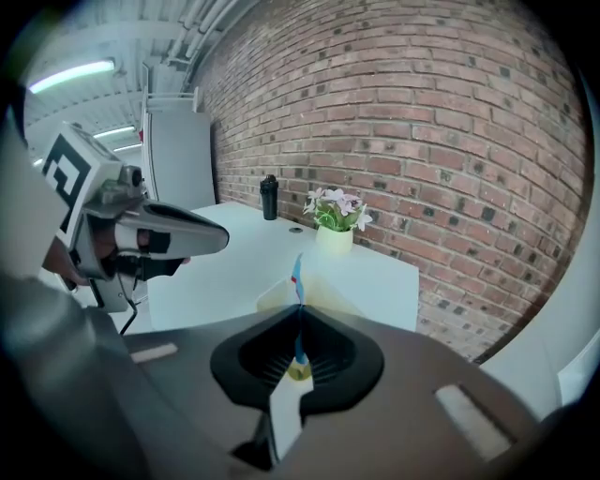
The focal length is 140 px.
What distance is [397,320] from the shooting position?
229mm

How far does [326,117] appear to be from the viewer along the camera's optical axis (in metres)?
0.426

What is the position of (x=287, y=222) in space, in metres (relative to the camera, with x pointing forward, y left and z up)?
(0.657, 0.068, 0.070)

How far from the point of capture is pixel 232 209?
2.743 ft

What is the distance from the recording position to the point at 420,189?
33.5 centimetres

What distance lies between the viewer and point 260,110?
598 millimetres

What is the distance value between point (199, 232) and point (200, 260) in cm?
35.4

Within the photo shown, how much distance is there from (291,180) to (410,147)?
1.601ft

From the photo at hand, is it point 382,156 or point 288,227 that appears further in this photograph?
point 288,227

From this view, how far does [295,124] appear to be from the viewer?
1.682 feet

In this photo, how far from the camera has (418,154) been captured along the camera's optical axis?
11.92 inches

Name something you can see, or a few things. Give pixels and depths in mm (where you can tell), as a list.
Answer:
- packet (296, 276)
- box (330, 292): 301 mm

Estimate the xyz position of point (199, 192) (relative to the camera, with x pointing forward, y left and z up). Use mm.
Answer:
(1046, 894, 391)

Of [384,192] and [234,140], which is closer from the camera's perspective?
[384,192]

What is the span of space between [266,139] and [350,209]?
59.4 cm

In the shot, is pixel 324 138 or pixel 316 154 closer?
pixel 324 138

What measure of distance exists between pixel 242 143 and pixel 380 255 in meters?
0.990

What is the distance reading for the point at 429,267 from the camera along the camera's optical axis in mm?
375
